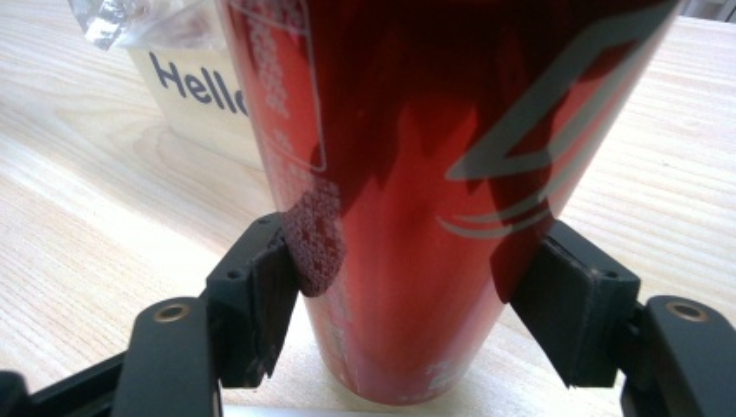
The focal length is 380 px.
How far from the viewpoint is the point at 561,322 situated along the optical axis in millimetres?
75

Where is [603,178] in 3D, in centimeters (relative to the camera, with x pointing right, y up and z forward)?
(12.6, 1.6, 20.1)

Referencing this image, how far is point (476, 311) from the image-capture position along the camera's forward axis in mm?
73

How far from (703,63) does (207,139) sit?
356 millimetres

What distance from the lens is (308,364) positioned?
141 millimetres

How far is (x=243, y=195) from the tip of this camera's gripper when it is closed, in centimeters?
11.5

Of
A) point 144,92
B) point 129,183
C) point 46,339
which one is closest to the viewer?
point 46,339

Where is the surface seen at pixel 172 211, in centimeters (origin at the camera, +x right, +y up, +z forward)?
(-10.0, -0.1, 19.3)

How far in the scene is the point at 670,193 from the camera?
7.60 inches

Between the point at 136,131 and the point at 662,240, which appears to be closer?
the point at 662,240

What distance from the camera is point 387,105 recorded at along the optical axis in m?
0.040

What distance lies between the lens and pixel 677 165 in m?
0.206

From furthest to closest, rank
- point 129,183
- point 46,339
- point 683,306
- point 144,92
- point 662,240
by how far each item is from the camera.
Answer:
1. point 144,92
2. point 129,183
3. point 662,240
4. point 46,339
5. point 683,306

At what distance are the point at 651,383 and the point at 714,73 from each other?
1.041 feet

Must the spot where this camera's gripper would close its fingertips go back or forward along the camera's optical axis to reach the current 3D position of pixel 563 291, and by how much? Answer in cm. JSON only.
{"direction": "back", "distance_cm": 3.9}

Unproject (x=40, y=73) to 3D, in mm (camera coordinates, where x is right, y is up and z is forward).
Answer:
(-255, 105, 292)

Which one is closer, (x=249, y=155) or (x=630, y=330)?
(x=630, y=330)

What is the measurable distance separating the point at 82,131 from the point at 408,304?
0.267 m

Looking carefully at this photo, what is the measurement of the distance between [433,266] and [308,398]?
0.099 m

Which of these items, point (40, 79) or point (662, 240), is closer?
point (662, 240)

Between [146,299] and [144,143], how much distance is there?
0.114 metres

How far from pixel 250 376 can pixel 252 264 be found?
21mm

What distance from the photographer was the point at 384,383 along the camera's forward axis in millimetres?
92

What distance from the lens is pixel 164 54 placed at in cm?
17.6

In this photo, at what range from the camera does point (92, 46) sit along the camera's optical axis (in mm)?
321

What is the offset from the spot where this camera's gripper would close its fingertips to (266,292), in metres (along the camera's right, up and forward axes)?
(-0.029, -0.010, -0.037)

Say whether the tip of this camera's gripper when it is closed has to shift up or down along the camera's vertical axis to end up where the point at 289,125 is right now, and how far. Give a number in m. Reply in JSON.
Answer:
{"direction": "up", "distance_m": 0.017}
